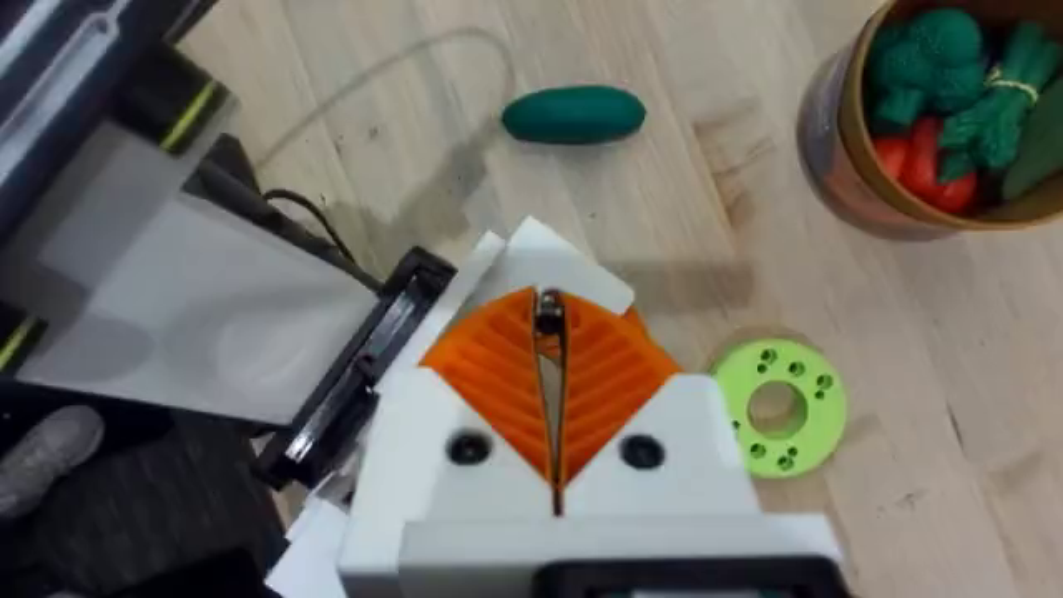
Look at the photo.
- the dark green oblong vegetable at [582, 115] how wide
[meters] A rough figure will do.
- roughly 0.03 m
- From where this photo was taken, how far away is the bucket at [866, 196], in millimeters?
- Depth: 335 mm.
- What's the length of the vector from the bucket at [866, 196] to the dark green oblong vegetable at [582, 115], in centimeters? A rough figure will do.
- Roughly 17 cm in a straight line.
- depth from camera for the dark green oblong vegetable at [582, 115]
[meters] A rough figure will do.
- 0.37 m from the camera.
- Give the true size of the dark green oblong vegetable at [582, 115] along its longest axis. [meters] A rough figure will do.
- My estimate is 0.09 m.
